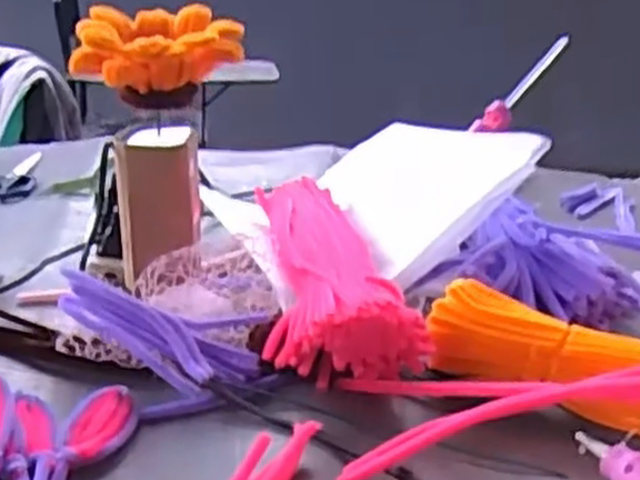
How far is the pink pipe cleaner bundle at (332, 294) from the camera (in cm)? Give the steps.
Opposite edges: (318, 185), (318, 386)
True span ≈ 15.2 cm
Apparent span = 386 - 185 = 201 px
Focal length ≈ 850 px
Distance = focal length · true span / apparent span = 850 · 15.2 / 201 = 64.3 cm
